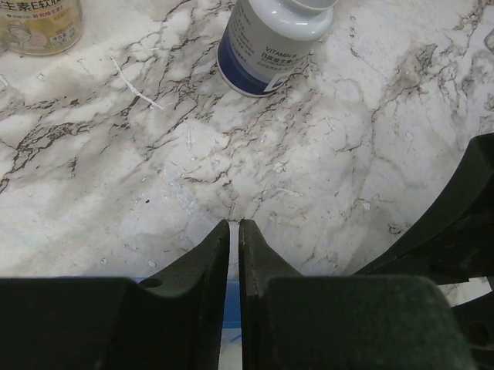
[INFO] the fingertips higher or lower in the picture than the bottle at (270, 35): lower
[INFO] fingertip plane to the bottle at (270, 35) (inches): 3.0
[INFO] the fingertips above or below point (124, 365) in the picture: above
